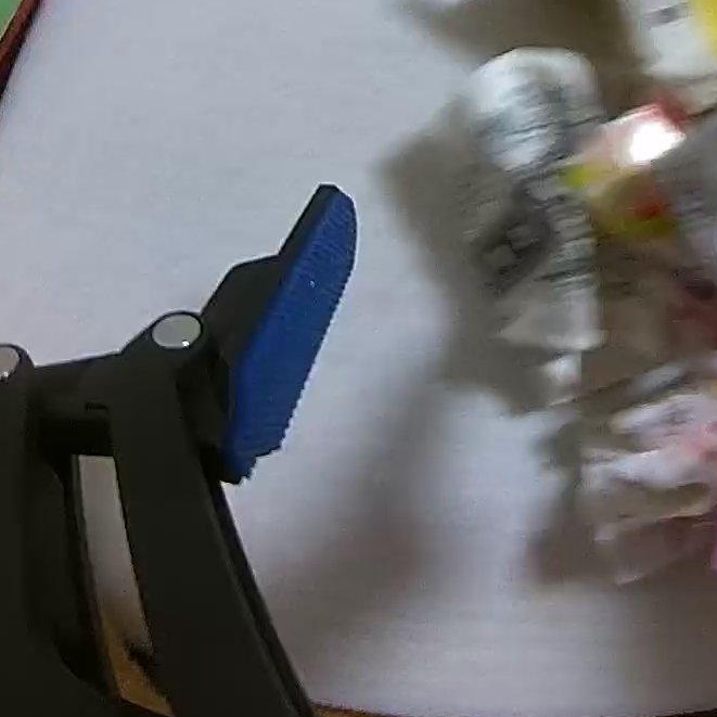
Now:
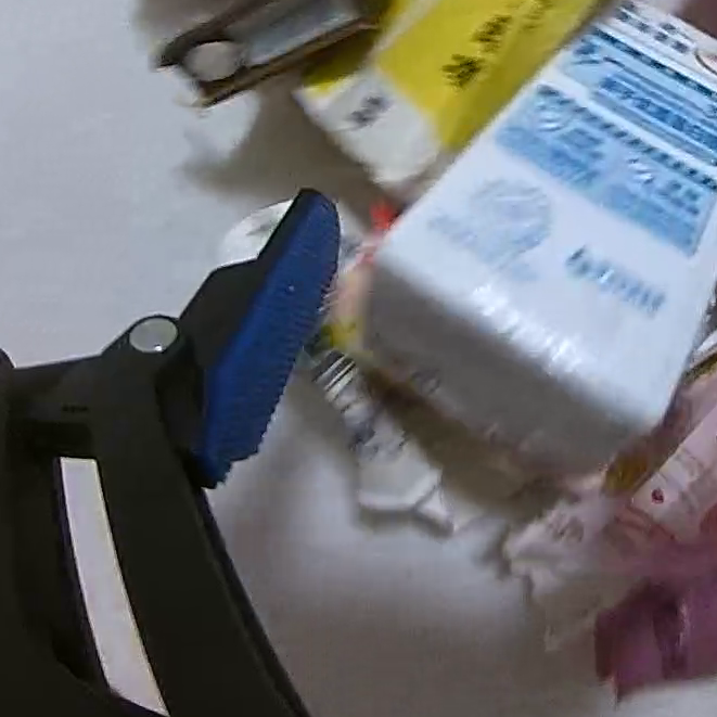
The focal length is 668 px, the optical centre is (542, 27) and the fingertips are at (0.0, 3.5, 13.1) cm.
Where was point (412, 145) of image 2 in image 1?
[693, 55]
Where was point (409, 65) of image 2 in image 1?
out of view
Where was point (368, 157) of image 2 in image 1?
[656, 49]
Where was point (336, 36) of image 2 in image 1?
out of view
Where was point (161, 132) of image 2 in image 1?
out of view
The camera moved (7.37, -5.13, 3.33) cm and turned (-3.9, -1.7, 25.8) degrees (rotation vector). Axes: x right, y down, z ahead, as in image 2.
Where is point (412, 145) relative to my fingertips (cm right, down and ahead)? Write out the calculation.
Same point in image 1: (693, 55)
Lens distortion: small
Without the rotation = (693, 55) rotated by (3.9, 1.7, -25.8) degrees = (701, -63)
Disparity in x = 701 - 412 = 289 px
Pixels from centre = 701 - 542 = 159 px
Depth = (focal length * move right - pixels from centre * move ahead) / disparity = (668 * 7.37 - 159 * 3.33) / 289 = (4923.16 - 529.47) / 289 = 4393.69 / 289 = 15.2 cm
Right of the camera = (x - centre x) * depth / focal length = (412 - 542) * 15.2 / 668 = -3.0 cm
Down from the camera = (y - centre y) * depth / focal length = (145 - 27) * 15.2 / 668 = 2.7 cm
Offset = (right, down, depth) - fingertips = (-3.0, 2.7, 15.2) - (0.0, 3.5, 13.1) = (-3.0, -0.8, 2.1) cm
Between the fingers? no
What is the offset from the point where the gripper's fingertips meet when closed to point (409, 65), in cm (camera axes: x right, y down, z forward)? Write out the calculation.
Same point in image 1: out of view, so can't triangulate
Depth ~ 14.9 cm
Right of the camera = (x - centre x) * depth / focal length = (409 - 542) * 14.9 / 668 = -3.0 cm
Down from the camera = (y - centre y) * depth / focal length = (65 - 27) * 14.9 / 668 = 0.8 cm
Offset = (right, down, depth) - fingertips = (-3.0, 0.8, 14.9) - (0.0, 3.5, 13.1) = (-3.0, -2.7, 1.8) cm
Between the fingers? no
